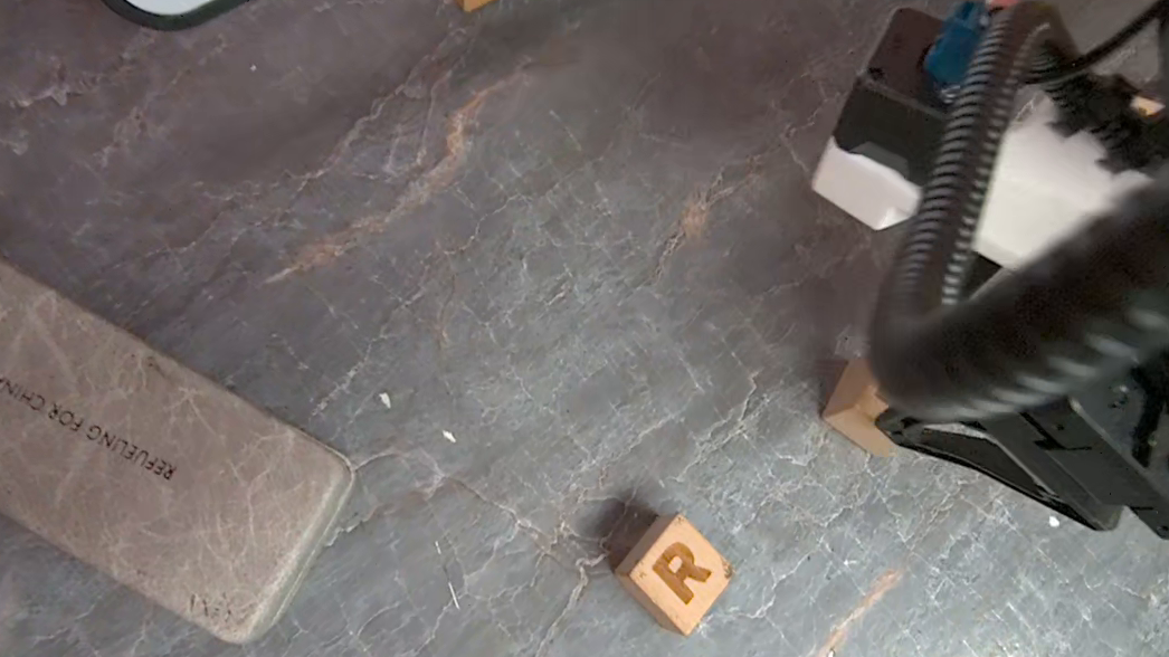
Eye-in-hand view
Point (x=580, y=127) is 0.000 m above the table.
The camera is 0.313 m above the table.
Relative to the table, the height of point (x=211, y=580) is 0.035 m.
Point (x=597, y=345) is 0.000 m above the table.
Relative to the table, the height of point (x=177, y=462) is 0.035 m.
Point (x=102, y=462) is 0.035 m above the table.
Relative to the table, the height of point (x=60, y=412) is 0.035 m.
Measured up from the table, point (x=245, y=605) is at 0.035 m.
